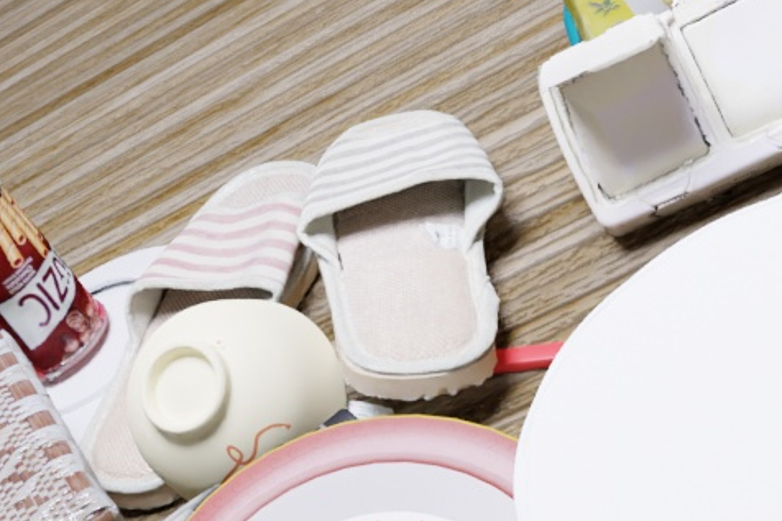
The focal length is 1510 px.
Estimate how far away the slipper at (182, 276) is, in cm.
90.1
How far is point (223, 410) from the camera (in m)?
0.74
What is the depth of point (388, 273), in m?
0.81
